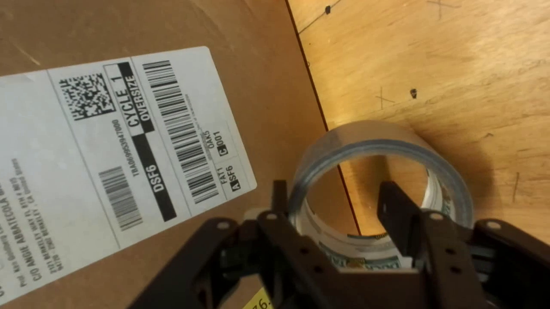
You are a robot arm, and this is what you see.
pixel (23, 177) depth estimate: 14.9 cm
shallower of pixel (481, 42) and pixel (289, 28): pixel (481, 42)
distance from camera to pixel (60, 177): 15.6 cm
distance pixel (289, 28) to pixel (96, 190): 18.0 cm
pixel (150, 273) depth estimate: 17.4 cm
